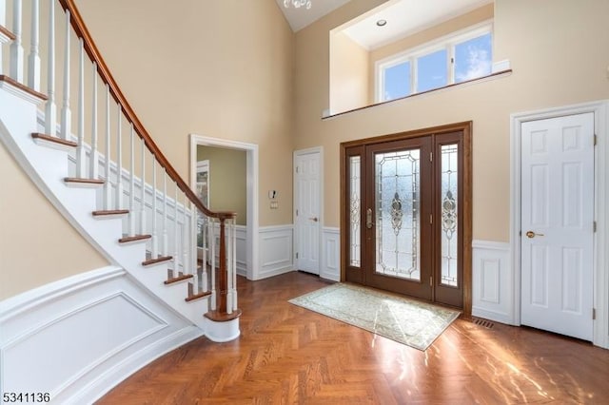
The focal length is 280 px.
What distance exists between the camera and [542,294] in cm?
272

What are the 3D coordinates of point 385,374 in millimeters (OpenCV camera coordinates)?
(607, 1281, 2076)

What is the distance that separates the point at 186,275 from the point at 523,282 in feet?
10.7

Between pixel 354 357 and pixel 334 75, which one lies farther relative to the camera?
pixel 334 75

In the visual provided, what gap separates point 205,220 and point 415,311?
8.36 ft

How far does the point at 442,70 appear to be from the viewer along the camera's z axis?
4.40 meters

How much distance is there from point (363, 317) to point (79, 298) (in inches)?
99.3

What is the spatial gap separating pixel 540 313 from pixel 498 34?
2911 millimetres

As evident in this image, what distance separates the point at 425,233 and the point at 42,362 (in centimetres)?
356

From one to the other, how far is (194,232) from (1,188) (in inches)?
54.1

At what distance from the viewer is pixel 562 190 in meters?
2.61

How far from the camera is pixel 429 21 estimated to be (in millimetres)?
4410

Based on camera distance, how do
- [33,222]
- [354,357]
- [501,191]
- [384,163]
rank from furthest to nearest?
[384,163] → [501,191] → [354,357] → [33,222]

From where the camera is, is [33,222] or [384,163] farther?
[384,163]

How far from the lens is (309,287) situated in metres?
4.06

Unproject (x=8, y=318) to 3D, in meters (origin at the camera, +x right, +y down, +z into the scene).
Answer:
(-1.32, 0.52, 1.24)

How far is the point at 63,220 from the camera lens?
1560mm

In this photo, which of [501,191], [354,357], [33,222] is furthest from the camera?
[501,191]

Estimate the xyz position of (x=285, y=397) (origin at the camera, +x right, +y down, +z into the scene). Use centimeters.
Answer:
(-12, 128, 183)

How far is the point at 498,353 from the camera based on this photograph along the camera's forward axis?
7.70 ft

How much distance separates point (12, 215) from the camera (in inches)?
51.5

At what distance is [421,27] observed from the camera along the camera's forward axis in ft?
14.8
